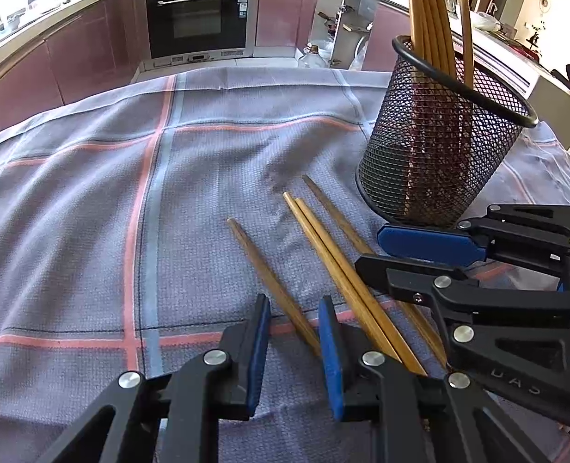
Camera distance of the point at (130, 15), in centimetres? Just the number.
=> 132.5
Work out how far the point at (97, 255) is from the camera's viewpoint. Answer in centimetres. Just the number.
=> 12.8
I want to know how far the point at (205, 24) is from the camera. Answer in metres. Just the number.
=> 1.672
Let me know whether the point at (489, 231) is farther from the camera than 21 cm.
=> Nope
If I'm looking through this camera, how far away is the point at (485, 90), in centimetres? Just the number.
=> 13.3
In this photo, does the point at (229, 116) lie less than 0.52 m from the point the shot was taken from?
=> Yep
